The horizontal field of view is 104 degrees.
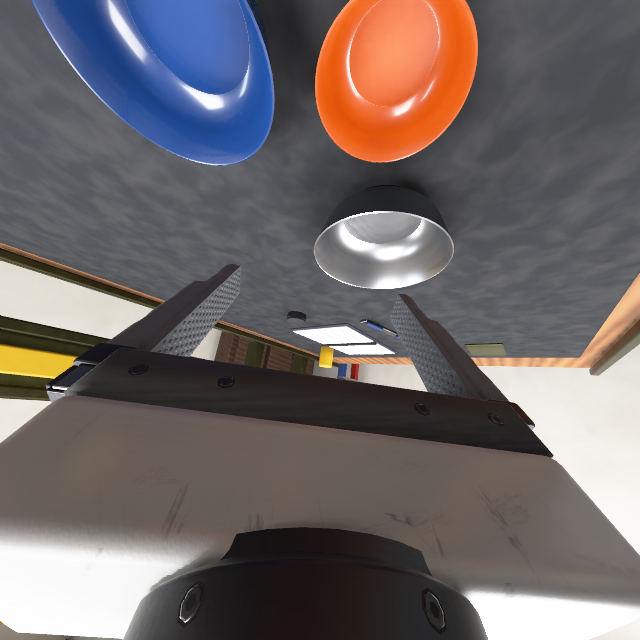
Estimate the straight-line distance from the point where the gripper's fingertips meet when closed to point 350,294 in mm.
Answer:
466

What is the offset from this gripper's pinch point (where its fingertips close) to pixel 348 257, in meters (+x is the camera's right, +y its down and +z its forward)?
(0.051, -0.088, 0.230)

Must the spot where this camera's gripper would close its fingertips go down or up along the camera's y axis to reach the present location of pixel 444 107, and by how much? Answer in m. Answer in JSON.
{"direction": "up", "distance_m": 0.153}

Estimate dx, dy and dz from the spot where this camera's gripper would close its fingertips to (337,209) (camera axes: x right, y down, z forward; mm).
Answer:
(23, -119, 110)

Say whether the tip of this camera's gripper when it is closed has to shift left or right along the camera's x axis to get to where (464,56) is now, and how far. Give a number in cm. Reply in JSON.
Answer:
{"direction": "right", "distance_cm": 10.3}

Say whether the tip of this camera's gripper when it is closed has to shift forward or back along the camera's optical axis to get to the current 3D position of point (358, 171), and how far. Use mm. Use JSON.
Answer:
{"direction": "forward", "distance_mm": 104}

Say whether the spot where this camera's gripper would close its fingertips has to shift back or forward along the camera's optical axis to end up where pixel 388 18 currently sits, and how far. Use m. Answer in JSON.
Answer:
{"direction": "back", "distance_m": 0.026}

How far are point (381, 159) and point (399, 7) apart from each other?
0.092m

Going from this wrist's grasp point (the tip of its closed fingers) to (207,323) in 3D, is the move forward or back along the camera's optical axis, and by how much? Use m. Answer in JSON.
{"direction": "back", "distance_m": 0.063}

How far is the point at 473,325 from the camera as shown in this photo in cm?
76.1

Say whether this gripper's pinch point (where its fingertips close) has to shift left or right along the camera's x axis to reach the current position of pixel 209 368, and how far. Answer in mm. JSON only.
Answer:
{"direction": "left", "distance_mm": 32}

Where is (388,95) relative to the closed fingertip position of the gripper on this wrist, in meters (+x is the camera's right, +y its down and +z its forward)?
(0.063, -0.182, 0.019)

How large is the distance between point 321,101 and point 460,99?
0.107 metres

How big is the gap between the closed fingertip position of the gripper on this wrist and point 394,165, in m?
0.207

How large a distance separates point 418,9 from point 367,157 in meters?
0.093

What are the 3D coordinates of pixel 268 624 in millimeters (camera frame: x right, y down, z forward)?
(-6, 36, 29)

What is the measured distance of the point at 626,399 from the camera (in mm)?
1962

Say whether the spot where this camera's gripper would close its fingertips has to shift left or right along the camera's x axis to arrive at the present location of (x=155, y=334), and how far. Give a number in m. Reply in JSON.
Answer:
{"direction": "left", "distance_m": 0.066}

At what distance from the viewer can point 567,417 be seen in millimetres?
2127

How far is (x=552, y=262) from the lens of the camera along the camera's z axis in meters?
0.430
